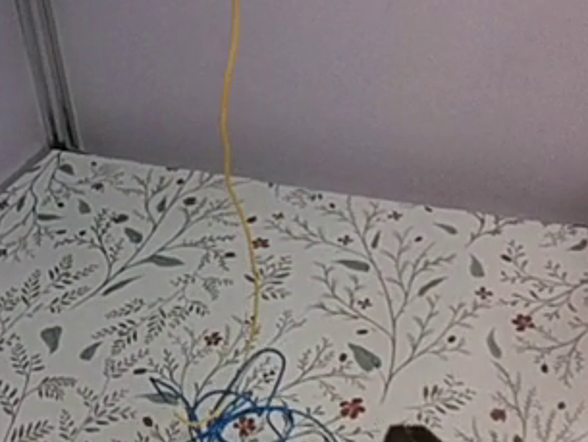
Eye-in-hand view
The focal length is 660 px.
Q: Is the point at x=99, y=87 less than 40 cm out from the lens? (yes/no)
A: no
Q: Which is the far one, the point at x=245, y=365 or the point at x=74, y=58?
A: the point at x=74, y=58
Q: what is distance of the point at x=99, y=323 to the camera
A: 52.7 cm
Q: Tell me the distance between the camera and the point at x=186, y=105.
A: 75.3 cm
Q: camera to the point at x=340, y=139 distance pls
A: 71.7 cm
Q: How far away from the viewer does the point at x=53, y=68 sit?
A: 76.6 cm
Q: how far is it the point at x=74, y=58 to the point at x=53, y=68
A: 3.2 cm
